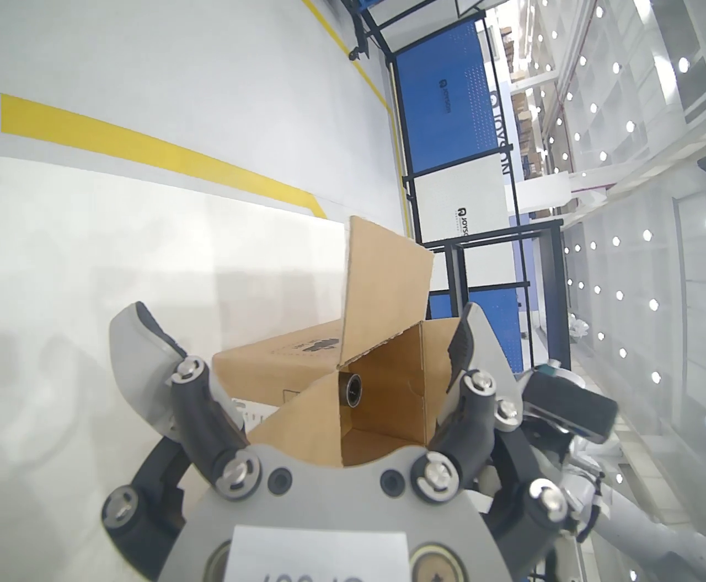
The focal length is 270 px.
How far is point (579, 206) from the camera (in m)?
3.98
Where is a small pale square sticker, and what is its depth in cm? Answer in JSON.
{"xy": [263, 554], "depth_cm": 4.6}
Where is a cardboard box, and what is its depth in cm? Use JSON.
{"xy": [383, 340], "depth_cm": 28.6}
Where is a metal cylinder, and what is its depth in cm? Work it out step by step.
Position in the image: (349, 382)
Edge pixels: (350, 373), (350, 407)
Apparent span = 407 - 373 = 34 px
True span ~ 5.2 cm
Distance from the camera = focal length * true span / apparent span = 270 * 5.2 / 34 = 41.3 cm
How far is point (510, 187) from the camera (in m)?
2.56
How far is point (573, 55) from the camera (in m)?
3.25
